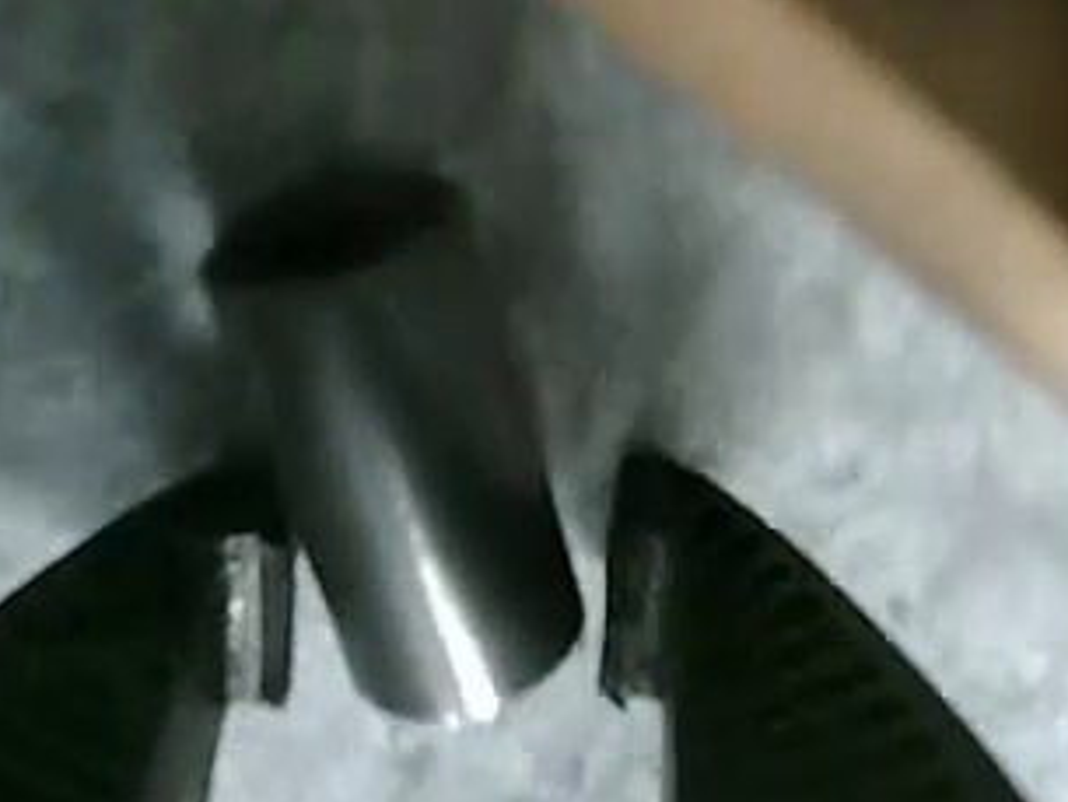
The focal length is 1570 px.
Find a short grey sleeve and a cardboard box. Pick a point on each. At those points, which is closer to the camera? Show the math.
Short grey sleeve: at (397, 474), depth ≈ 11.1 cm
Cardboard box: at (663, 1), depth ≈ 6.9 cm
Depths: 6.9 < 11.1
Closer to the camera: cardboard box
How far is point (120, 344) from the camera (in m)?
0.122
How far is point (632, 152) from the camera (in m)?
0.123
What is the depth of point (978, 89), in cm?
12.1
